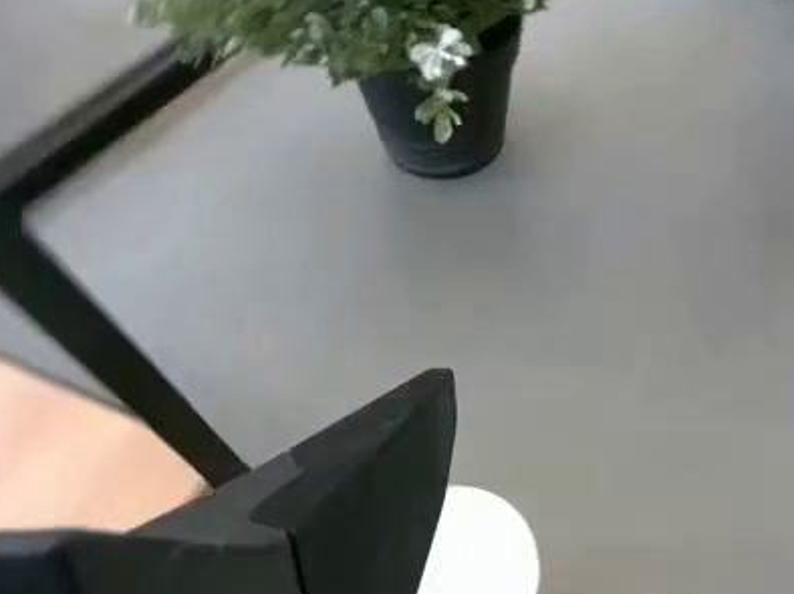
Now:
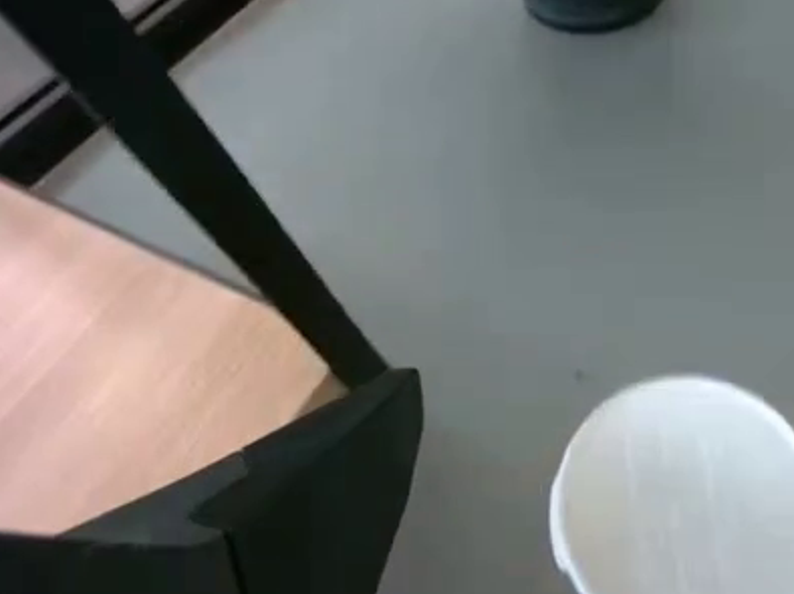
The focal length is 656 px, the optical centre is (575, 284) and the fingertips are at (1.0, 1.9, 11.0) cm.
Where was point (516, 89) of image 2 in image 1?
[375, 225]
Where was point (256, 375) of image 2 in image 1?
[131, 477]
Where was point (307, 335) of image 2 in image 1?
[171, 442]
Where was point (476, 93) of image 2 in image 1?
[339, 228]
